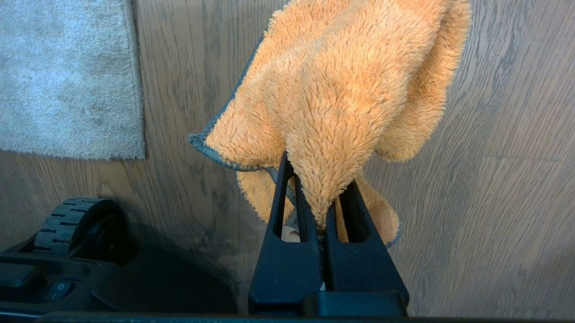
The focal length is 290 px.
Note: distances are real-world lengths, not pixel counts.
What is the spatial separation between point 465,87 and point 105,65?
0.512 metres

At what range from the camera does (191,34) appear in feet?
1.308

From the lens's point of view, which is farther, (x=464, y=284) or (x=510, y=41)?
(x=464, y=284)

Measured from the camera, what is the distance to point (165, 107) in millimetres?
439

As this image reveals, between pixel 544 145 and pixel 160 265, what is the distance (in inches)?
24.76

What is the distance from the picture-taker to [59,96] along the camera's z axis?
16.39 inches

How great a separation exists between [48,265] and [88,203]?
101 mm

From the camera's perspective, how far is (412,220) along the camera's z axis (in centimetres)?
49.5

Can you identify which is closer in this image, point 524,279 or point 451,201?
point 451,201

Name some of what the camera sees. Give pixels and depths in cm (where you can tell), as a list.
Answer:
- floor [494, 134]: 43.5 cm
- fuzzy orange cloth [342, 80]

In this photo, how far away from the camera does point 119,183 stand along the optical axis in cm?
49.2

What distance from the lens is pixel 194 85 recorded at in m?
0.425

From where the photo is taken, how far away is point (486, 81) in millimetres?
406

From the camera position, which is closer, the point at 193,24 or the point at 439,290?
the point at 193,24

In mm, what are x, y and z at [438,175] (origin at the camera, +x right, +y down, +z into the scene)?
(243, 24, 462)

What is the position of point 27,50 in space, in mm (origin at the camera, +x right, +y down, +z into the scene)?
(-366, -155, 404)

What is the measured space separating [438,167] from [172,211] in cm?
45.4

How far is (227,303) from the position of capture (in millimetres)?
515
